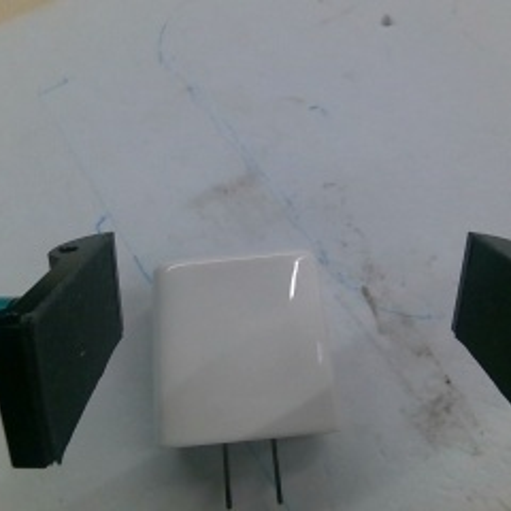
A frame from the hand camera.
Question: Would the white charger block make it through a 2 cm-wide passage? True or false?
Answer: false

